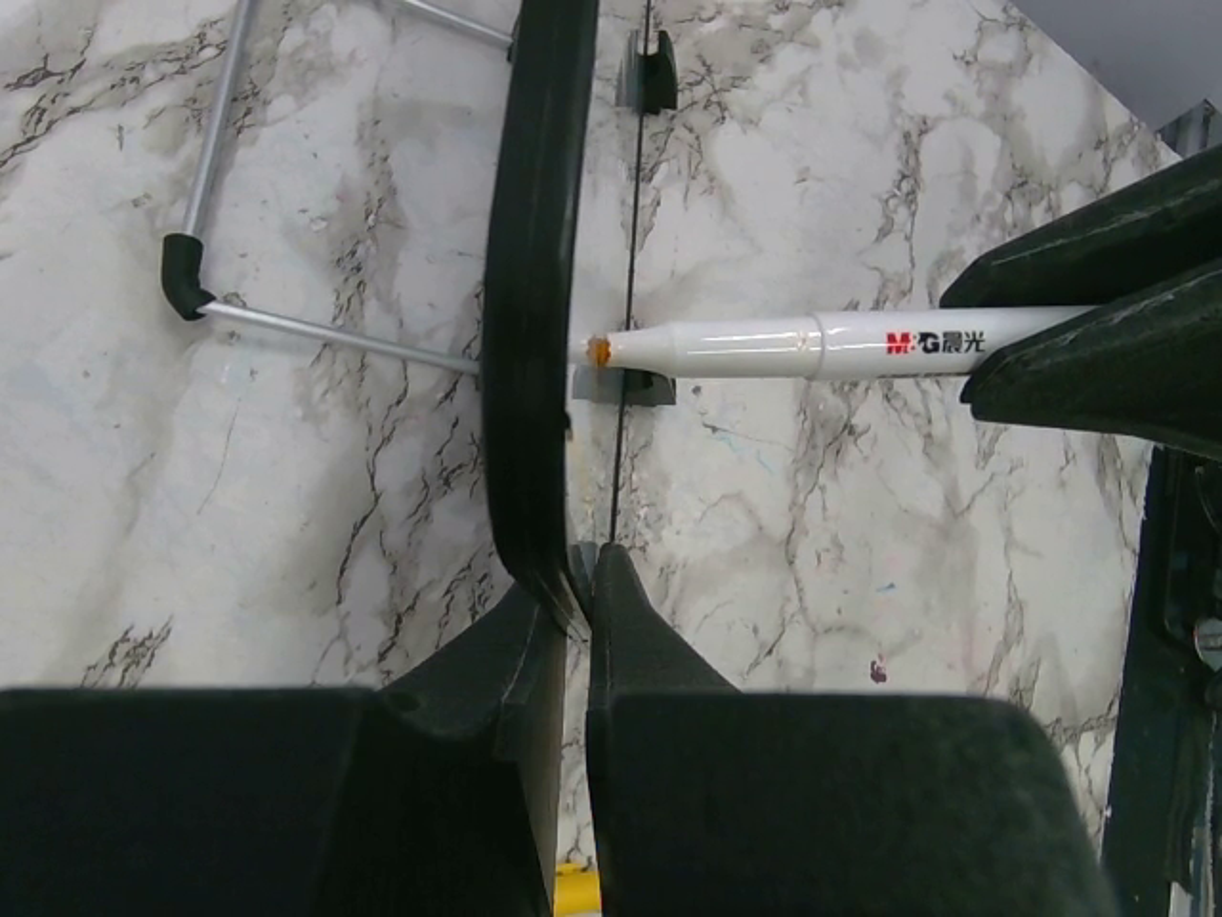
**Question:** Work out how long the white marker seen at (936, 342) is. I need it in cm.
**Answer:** 6.3

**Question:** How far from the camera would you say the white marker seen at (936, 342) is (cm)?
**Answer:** 10.4

